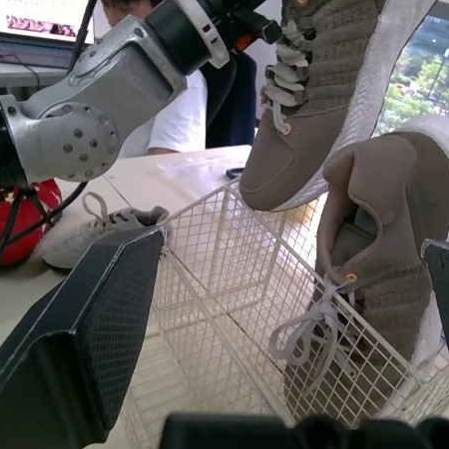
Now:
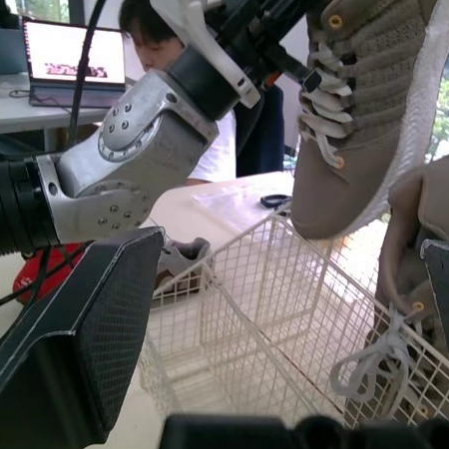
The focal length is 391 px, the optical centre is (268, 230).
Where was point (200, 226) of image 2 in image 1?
[163, 196]
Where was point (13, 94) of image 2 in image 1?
out of view
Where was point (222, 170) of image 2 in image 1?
[191, 140]
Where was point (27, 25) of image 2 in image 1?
out of view
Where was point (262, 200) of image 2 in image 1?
[228, 172]
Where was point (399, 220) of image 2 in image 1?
[335, 194]
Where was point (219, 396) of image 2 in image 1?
[167, 359]
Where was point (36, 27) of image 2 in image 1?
out of view
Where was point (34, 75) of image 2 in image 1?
out of view
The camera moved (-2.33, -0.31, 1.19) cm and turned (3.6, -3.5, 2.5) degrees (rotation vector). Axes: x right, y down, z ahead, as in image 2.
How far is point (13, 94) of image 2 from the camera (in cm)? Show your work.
Same point in image 1: out of view, so can't triangulate
Depth by eye ≈ 103.0 cm
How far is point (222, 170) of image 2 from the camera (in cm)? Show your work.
Same point in image 1: (191, 140)
Lens distortion: small
With the camera's turn undone = (191, 140) rotated by (-3.6, 3.5, -2.5) degrees = (213, 169)
Disparity in x = 213 - 222 = -9 px, too small to triangulate
Depth by eye ≈ 92.1 cm
